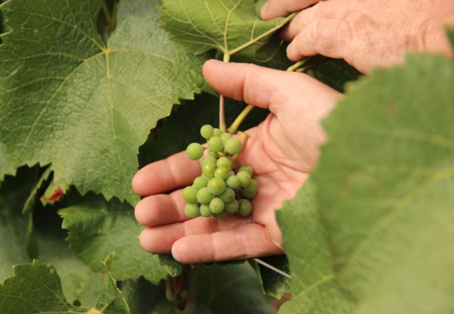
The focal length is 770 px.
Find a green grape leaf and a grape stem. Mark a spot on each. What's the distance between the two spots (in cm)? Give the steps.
Green grape leaf: at (109, 237), depth: about 56.6 cm
Grape stem: at (250, 107), depth: about 52.8 cm
Gap across the image: about 13.8 cm
Depth gap = 56.6 - 52.8 = 3.8 cm
Straight-line distance = sqrt(gap across the image^2 + depth gap^2) = sqrt(13.8^2 + 3.8^2) = 14.3 cm
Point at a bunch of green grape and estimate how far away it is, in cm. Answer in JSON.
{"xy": [219, 178], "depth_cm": 47.9}
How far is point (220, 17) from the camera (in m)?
0.512
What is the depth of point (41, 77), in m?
0.533
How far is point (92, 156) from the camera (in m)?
0.534
